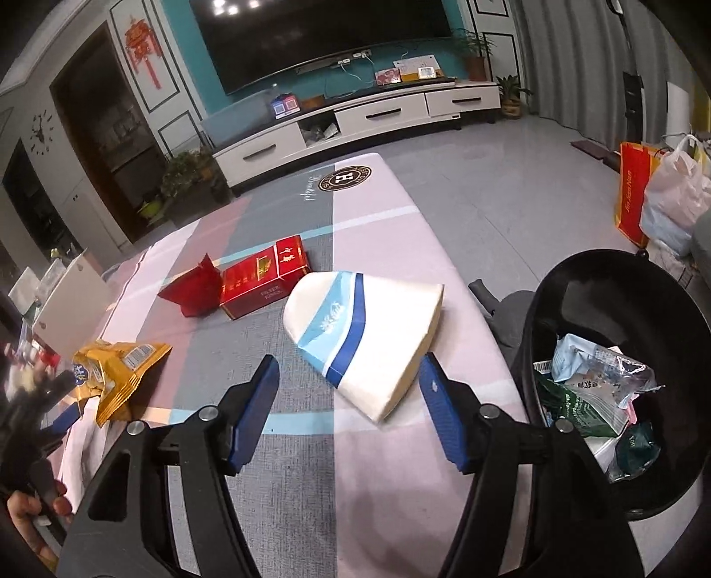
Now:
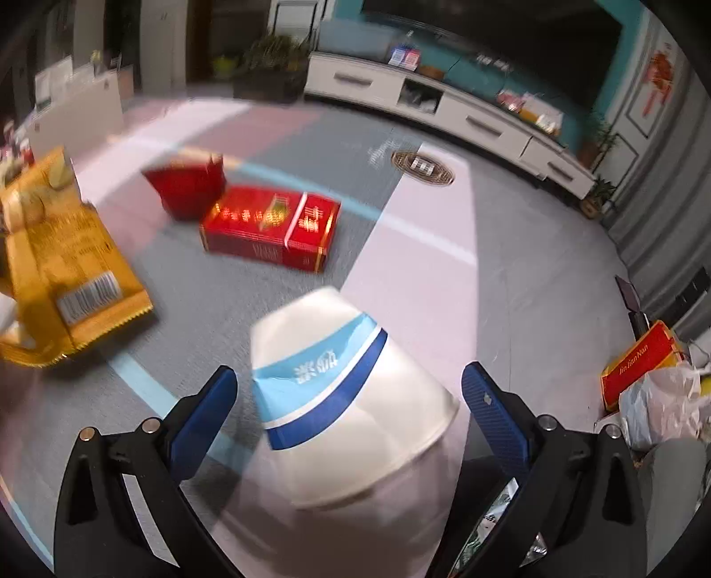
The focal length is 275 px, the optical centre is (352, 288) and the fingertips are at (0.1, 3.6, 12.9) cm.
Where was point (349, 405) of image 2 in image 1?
[364, 323]
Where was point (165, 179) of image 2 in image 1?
[177, 289]
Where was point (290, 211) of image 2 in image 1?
[271, 259]
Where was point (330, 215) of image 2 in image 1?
[297, 244]
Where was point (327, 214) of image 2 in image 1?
[295, 245]
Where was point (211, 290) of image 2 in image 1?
[251, 337]
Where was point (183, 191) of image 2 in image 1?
[195, 290]
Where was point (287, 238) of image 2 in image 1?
[278, 274]
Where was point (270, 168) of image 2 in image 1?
[241, 250]
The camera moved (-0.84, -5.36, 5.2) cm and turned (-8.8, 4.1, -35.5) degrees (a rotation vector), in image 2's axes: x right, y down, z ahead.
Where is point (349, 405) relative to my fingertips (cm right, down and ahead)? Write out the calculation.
In image 1: (364, 323)
Lens distortion: small
Corrected for the turn = (364, 323) rotated by (8.8, -4.1, 35.5) degrees = (336, 278)
Parallax in y = 278 - 405 = -127 px
Pixels from centre = 278 - 288 = -10 px
Depth = (focal length * move down - pixels from centre * move ahead) / parallax = (275 * (-5.36) - (-10) * 5.2) / (-127) = (-1474 - (-52)) / (-127) = -1422 / (-127) = 11.2 cm
Right of the camera ≈ -0.1 cm
Down from the camera ≈ 5.1 cm
From the fingertips = (right, down, depth) - fingertips = (-0.1, 5.1, 11.2) - (0.1, 3.6, 12.9) = (-0.2, 1.5, -1.7) cm
Would the fingertips close on that exact spot? yes
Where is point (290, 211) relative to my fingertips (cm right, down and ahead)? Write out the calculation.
In image 1: (271, 259)
Lens distortion: small
Corrected for the turn = (271, 259) rotated by (8.8, -4.1, 35.5) degrees = (294, 166)
Parallax in y = 166 - 211 = -45 px
Pixels from centre = 166 - 288 = -122 px
Depth = (focal length * move down - pixels from centre * move ahead) / parallax = (275 * (-5.36) - (-122) * 5.2) / (-45) = (-1474 - (-634.4)) / (-45) = -839.6 / (-45) = 18.7 cm
Right of the camera ≈ -4.4 cm
Down from the camera ≈ -5.5 cm
From the fingertips = (right, down, depth) - fingertips = (-4.4, -5.5, 18.7) - (0.1, 3.6, 12.9) = (-4.5, -9.1, 5.8) cm
Would the fingertips close on that exact spot? no
